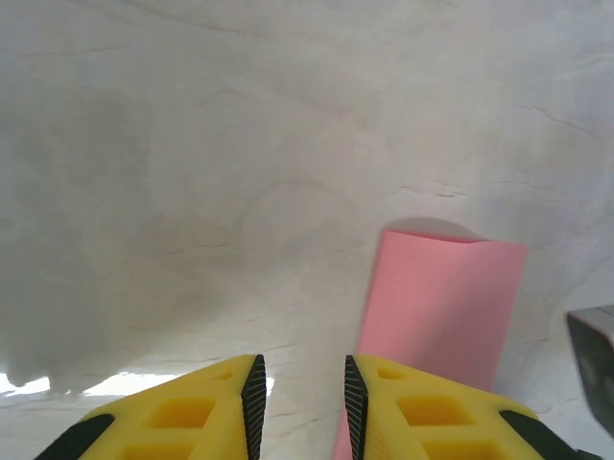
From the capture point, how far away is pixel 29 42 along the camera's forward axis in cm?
7.6

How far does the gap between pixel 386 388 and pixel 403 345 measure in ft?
0.28

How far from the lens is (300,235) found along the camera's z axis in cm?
11.7

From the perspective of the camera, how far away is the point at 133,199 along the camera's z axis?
3.62 inches

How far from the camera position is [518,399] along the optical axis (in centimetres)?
20.6

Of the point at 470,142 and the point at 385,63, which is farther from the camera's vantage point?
the point at 470,142

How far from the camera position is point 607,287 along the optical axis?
0.761 feet

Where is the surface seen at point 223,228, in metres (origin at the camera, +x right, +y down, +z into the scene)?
(-0.022, -0.001, 0.105)

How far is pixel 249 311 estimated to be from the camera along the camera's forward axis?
0.374 ft

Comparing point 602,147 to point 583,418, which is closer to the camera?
point 602,147

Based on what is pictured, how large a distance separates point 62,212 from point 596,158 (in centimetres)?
23.7

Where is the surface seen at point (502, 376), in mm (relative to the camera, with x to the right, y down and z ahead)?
(104, 75, 193)

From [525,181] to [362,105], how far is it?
97 mm

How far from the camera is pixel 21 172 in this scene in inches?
3.15

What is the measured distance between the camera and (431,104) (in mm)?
132

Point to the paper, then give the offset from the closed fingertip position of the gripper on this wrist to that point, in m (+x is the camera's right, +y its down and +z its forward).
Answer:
(441, 307), offset (0.058, -0.003, 0.065)

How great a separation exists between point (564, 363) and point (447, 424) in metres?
0.21

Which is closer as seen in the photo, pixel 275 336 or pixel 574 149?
pixel 275 336
